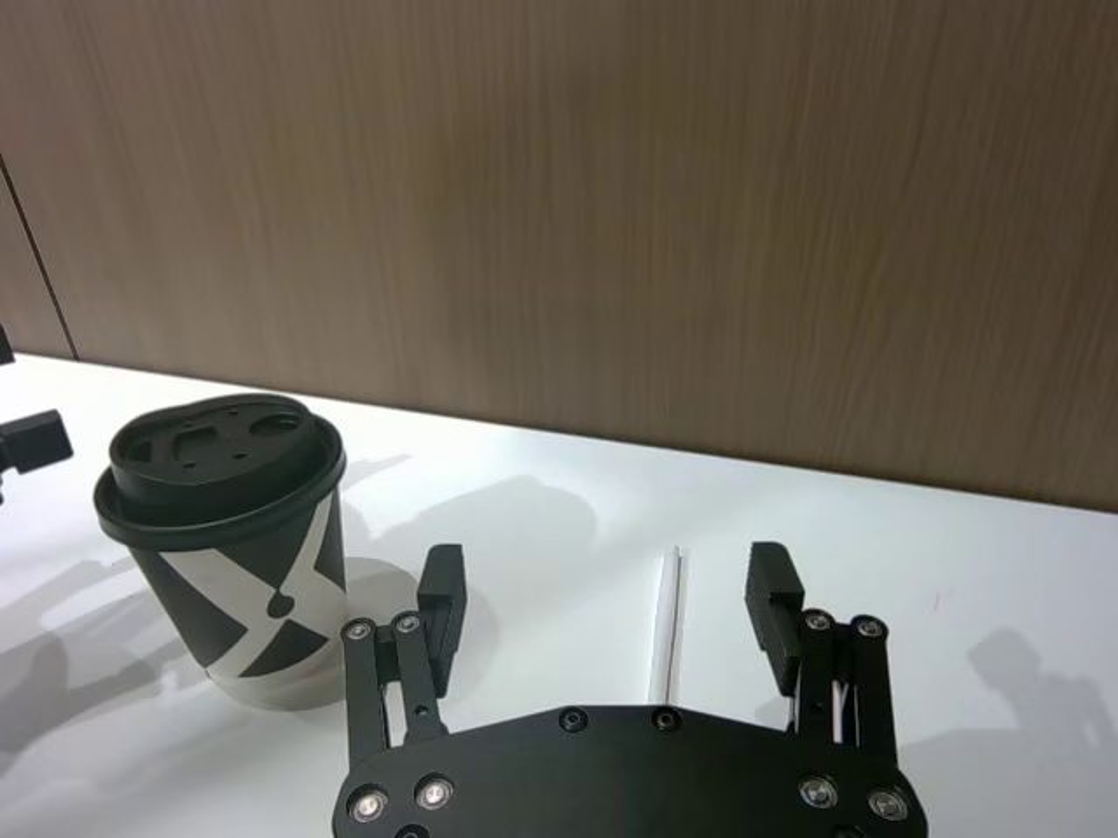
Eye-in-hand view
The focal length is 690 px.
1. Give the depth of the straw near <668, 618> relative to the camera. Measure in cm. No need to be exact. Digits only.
32
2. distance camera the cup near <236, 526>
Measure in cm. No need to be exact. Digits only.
23
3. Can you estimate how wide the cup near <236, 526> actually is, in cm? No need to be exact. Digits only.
8
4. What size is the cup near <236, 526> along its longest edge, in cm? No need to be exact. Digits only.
12
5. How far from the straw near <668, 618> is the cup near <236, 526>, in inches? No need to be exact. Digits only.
8
